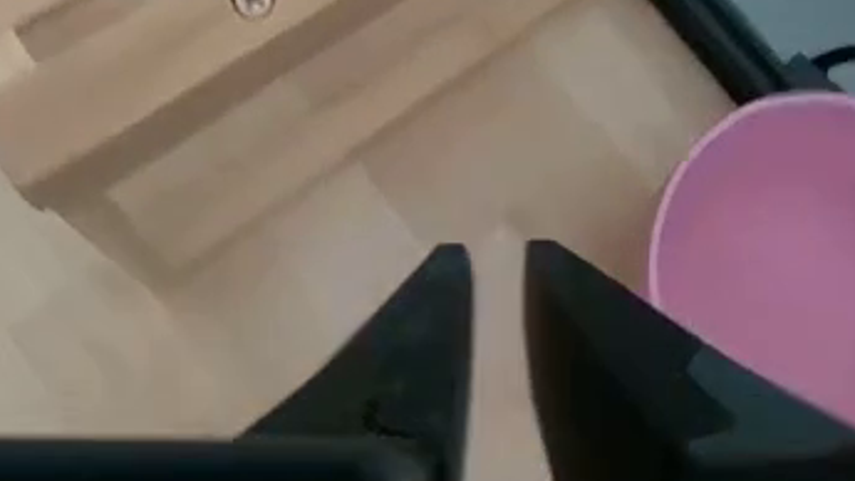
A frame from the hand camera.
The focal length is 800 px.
### How far do I need to slide sideways to line up with the pink bowl at (838, 259)? I need it in cm. Use a full sentence.
Relative to the jaws, the side-to-side position of the pink bowl at (838, 259) is 17.6 centimeters right.

### How far forward until the jaws are level with the pink bowl at (838, 259)? I need it in cm. Use a full sentence.
For the fingertips to be even with the pink bowl at (838, 259), the arm must advance 21.7 centimeters.

